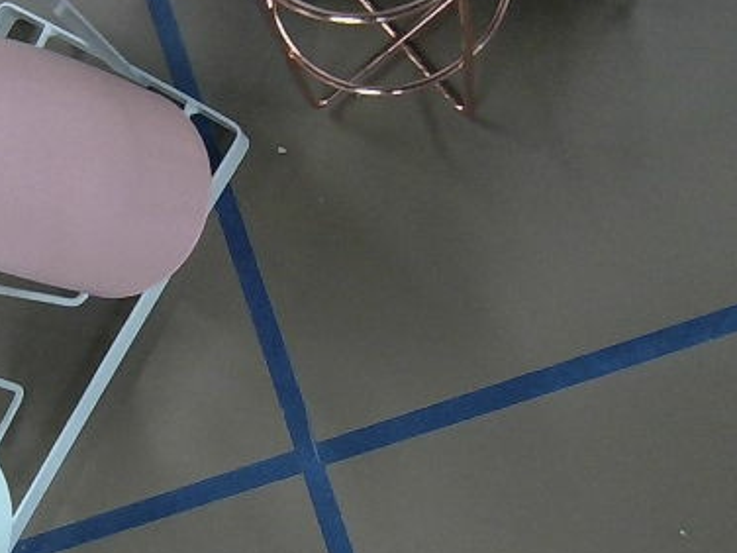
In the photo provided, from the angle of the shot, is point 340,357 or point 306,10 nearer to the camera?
point 306,10

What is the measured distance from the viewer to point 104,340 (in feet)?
1.263

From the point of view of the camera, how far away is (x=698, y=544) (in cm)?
34.7

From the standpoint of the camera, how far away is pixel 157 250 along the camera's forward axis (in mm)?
306

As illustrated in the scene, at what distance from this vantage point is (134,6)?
408mm

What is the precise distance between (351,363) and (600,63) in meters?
0.154

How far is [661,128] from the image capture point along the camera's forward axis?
374mm

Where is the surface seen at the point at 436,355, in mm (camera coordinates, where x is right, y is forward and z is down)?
(27, 369, 32)

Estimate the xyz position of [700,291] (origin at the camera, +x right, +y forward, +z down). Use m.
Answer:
(0.125, 0.362, 0.006)

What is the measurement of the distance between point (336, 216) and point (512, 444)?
11.6cm

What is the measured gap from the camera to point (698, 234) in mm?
366

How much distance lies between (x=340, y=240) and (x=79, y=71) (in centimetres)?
13.7

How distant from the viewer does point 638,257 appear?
14.45 inches

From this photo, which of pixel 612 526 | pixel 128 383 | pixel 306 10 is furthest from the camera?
pixel 128 383

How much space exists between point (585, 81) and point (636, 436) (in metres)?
0.141

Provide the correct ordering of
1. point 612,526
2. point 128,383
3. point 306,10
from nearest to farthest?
point 306,10
point 612,526
point 128,383

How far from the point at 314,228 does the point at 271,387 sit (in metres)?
0.069

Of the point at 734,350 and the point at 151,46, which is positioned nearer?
the point at 734,350

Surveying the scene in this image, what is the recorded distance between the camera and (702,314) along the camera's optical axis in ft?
1.183

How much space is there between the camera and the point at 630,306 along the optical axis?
36.4cm

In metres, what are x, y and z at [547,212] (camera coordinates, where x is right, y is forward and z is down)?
(0.070, 0.374, -0.025)

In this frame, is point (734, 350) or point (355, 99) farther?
point (355, 99)

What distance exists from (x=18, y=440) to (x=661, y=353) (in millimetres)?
268
